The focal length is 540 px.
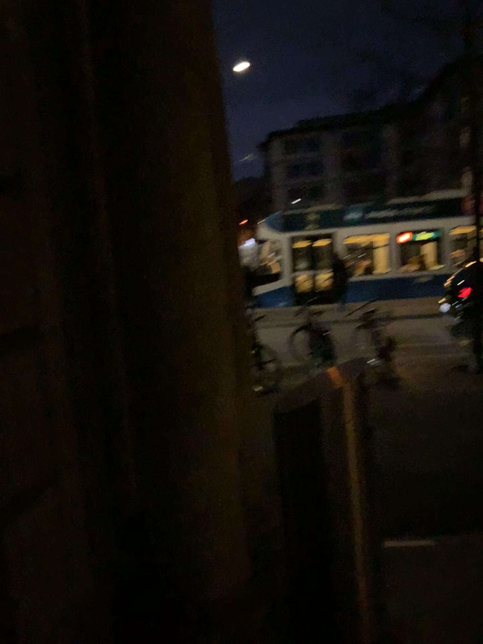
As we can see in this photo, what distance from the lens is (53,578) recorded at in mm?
1878

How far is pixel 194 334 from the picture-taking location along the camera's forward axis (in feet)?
6.17

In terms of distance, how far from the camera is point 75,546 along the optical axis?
6.70 ft

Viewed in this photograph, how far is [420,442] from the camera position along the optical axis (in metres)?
4.61

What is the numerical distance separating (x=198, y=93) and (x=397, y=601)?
2.14 metres

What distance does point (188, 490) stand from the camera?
1.92 metres

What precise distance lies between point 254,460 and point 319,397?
890 millimetres

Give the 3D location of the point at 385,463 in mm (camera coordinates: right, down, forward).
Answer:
(1116, 1142, 4152)

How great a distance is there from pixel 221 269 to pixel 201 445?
644mm

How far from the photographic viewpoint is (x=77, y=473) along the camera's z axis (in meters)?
2.11

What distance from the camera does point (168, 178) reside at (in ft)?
5.98

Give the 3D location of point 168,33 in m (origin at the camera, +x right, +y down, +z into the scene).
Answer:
(-0.24, -0.96, 1.83)

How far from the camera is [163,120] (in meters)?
1.81

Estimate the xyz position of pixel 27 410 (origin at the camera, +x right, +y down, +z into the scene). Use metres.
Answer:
(-0.71, 0.32, 1.80)

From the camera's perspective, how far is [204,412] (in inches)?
75.2
